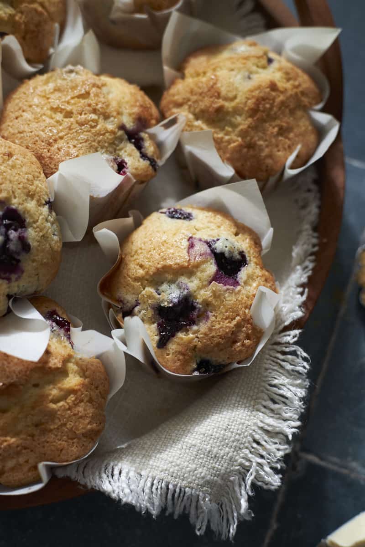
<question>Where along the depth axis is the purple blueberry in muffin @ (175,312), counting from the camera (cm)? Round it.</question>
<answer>36 cm</answer>
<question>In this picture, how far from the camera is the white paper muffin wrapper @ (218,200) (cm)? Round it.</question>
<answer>39 cm</answer>
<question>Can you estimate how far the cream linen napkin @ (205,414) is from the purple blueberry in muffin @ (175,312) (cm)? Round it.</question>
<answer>5 cm</answer>
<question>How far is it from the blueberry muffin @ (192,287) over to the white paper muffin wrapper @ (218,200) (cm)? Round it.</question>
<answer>5 cm</answer>
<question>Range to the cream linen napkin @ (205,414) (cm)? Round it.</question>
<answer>37 cm</answer>
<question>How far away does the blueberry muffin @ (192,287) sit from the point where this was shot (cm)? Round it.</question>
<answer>36 cm</answer>
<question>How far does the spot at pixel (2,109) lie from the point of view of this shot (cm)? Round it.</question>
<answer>39 cm</answer>
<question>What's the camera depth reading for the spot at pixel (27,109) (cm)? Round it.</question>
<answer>37 cm</answer>
